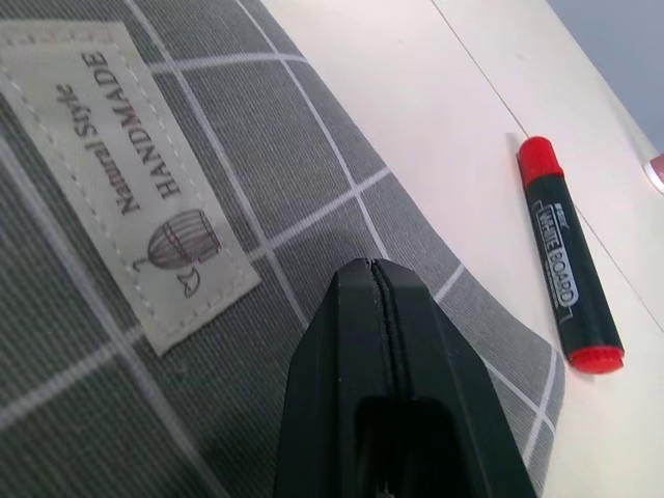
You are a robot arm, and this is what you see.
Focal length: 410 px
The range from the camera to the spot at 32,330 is 65mm.
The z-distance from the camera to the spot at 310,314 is 93mm.
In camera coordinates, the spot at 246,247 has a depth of 88mm.
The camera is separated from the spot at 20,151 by 69mm.
